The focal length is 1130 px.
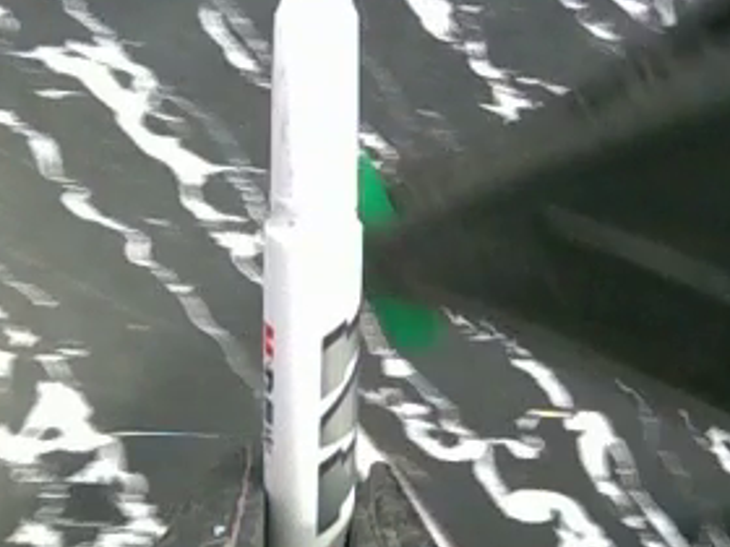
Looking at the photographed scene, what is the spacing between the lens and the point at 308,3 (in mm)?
105

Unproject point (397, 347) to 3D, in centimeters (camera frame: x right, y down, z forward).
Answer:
(1.1, 2.6, 38.9)

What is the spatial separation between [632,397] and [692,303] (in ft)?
0.883

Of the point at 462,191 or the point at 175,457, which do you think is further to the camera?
the point at 175,457

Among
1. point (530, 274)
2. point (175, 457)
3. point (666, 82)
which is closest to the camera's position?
point (666, 82)

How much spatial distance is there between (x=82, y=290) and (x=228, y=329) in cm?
4.8

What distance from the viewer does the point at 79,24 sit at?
363 mm

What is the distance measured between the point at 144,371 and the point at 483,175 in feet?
0.557

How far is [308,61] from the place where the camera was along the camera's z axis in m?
0.105

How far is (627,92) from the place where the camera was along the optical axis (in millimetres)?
180

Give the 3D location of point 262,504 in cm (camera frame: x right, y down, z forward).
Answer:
(-1.1, 2.5, 11.9)

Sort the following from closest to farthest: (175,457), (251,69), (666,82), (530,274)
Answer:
(666,82) → (530,274) → (175,457) → (251,69)

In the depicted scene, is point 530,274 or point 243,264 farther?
point 243,264

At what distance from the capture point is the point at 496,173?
189mm

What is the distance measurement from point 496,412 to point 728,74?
24.9 cm

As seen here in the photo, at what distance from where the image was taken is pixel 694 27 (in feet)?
0.633

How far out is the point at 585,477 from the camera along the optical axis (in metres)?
0.417

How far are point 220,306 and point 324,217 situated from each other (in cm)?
24.8

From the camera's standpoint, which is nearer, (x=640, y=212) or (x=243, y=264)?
(x=640, y=212)

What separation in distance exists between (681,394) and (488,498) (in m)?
0.208

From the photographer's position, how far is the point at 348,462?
12.0cm

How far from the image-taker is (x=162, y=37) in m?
0.381

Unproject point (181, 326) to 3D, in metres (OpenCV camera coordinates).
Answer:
(-0.056, 0.017, 0.343)
